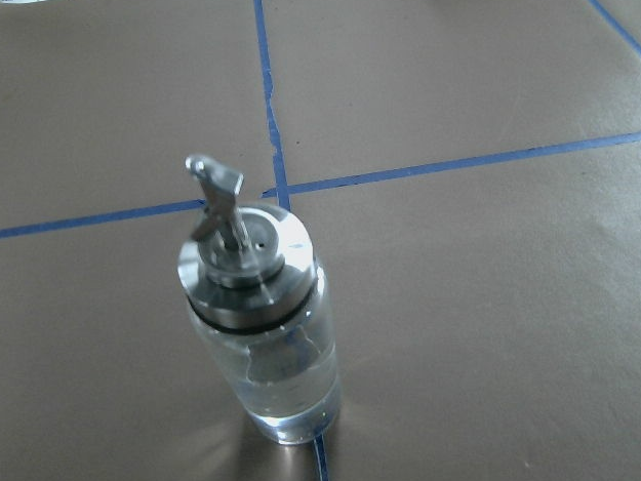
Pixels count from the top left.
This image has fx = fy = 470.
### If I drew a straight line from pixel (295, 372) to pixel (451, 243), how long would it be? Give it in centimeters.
20.9cm

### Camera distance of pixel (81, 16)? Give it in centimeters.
60.3cm

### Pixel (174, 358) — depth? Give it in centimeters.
33.2cm

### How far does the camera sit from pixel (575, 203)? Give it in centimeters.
39.2cm

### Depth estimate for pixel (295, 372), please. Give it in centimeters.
21.0cm

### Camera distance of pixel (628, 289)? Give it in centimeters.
34.5cm

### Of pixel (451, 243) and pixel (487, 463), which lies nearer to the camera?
pixel (487, 463)

